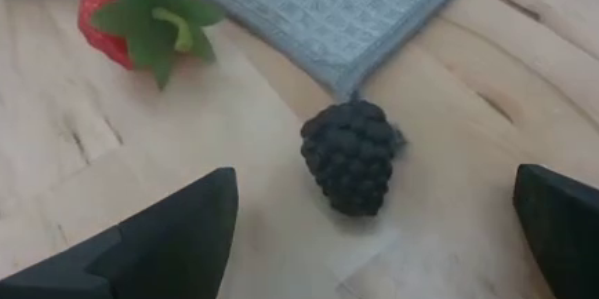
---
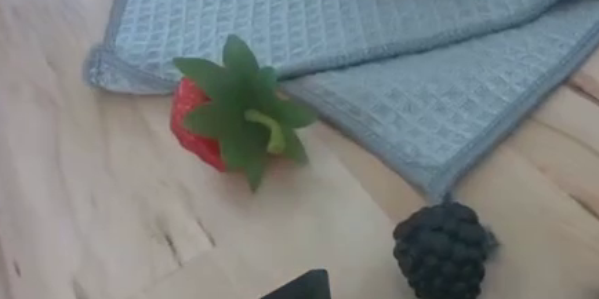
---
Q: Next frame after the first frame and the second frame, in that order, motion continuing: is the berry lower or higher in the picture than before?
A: lower
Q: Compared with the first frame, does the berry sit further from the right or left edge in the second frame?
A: left
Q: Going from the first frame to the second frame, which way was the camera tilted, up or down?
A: up
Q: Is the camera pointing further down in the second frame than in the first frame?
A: no
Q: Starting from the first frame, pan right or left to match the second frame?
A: left
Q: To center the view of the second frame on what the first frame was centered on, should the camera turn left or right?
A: right
